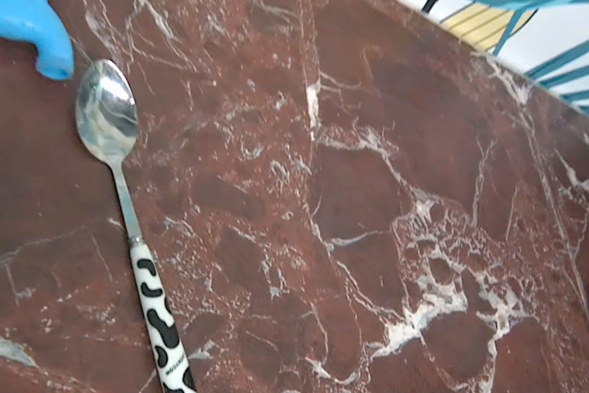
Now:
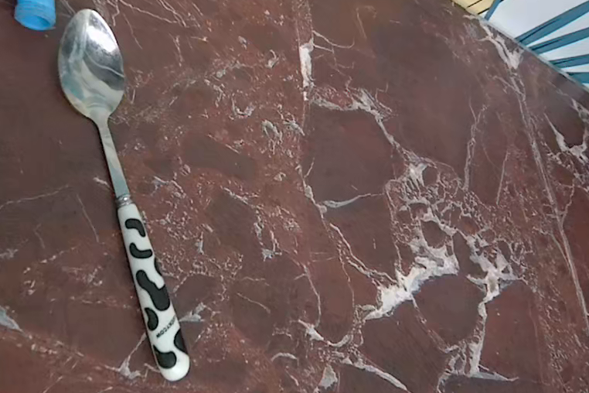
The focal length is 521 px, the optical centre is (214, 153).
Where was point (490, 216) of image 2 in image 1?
[499, 252]
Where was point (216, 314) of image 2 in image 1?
[225, 351]
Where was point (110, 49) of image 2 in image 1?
[124, 97]
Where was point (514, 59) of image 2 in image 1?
[522, 94]
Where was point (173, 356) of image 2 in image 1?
out of view
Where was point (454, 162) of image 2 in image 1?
[462, 198]
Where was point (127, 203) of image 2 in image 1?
[139, 243]
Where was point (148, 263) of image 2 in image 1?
[158, 302]
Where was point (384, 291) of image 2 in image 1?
[391, 328]
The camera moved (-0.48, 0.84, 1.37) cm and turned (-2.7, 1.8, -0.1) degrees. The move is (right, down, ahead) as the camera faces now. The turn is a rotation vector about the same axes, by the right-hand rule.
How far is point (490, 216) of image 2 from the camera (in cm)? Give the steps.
Match in image 1: (499, 252)
Lens distortion: small, but non-square pixels can throw off triangulation
Estimated depth ≈ 43.8 cm
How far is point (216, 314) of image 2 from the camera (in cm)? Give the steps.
Match in image 1: (225, 351)
Lens distortion: small, but non-square pixels can throw off triangulation
Estimated depth ≈ 27.9 cm
